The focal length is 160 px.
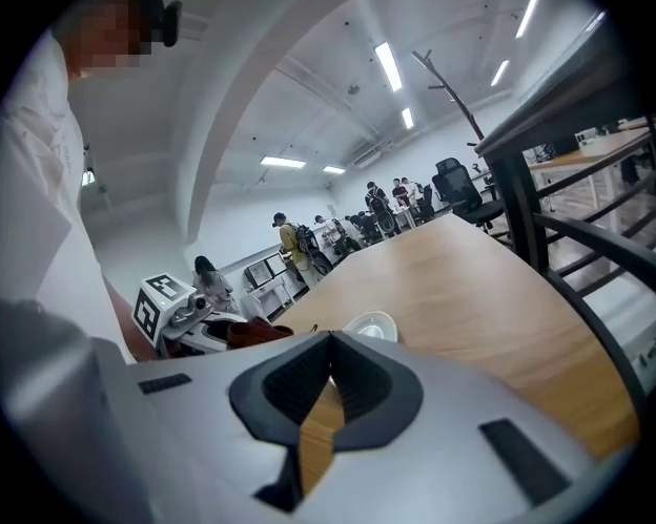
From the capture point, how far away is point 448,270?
0.374 m

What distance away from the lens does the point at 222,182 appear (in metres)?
2.769

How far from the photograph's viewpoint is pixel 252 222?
321.1cm

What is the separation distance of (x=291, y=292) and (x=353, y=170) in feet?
14.744

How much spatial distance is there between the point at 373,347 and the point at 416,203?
4.837m

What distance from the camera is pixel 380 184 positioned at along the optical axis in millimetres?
4787

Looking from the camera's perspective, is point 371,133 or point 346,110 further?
point 371,133

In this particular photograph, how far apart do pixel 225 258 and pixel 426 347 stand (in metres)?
3.189

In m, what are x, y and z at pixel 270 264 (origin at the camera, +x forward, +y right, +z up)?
(3.230, -1.204, -0.049)

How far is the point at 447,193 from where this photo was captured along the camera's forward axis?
1.632 m

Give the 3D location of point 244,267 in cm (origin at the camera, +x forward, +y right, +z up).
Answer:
(292.3, -164.6, -11.2)

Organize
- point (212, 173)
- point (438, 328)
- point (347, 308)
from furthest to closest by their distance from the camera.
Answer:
point (212, 173), point (347, 308), point (438, 328)

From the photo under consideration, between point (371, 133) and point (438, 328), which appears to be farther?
point (371, 133)

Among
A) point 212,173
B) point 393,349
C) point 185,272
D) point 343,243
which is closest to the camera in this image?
point 393,349

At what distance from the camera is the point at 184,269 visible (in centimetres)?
200.0

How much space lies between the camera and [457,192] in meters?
1.565

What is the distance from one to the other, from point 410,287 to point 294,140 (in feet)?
12.552

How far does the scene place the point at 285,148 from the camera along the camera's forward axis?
298.6 centimetres

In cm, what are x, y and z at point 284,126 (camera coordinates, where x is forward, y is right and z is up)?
(236.1, -82.6, 254.2)

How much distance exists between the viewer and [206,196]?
1.350 meters

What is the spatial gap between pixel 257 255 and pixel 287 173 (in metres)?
2.316

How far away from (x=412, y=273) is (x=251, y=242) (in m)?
3.249

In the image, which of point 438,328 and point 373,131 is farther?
point 373,131
